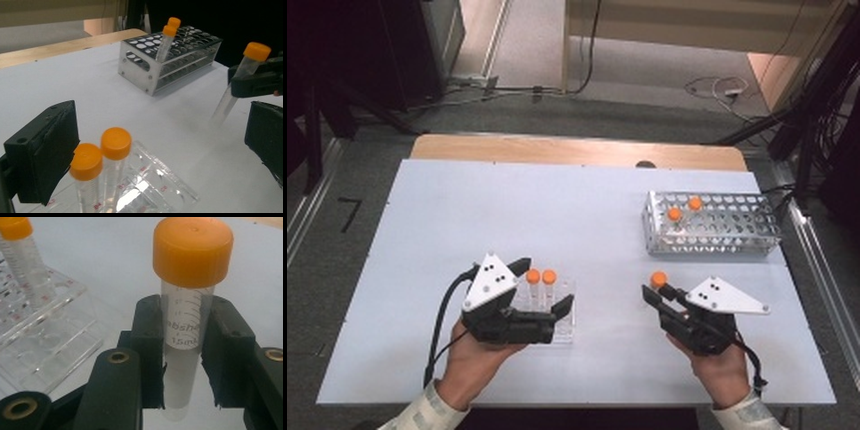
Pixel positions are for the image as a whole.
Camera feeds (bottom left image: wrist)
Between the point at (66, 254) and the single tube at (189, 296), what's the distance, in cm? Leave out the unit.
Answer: 34.4
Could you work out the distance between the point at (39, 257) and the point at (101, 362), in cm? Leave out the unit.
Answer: 16.2
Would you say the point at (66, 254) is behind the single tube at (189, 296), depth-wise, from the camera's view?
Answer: yes
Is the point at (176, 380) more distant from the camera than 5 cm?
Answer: yes
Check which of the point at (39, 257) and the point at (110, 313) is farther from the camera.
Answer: point at (110, 313)
